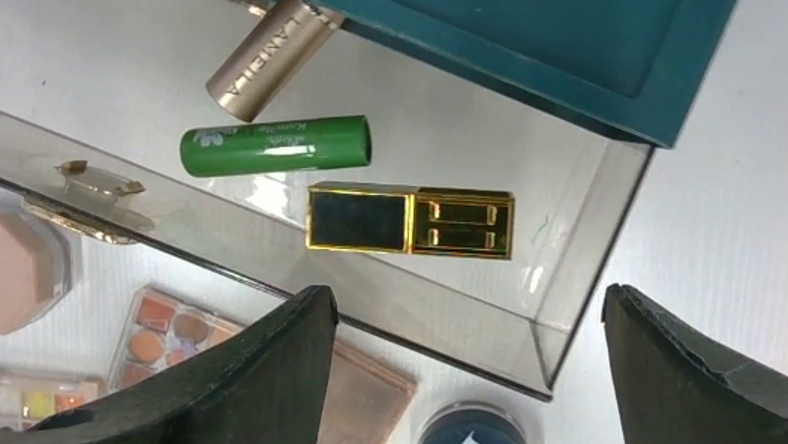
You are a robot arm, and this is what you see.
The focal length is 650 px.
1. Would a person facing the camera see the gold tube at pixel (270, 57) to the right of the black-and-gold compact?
yes
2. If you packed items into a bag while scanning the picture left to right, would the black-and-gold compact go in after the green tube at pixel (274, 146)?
yes
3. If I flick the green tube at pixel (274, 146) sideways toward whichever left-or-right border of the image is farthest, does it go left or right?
right
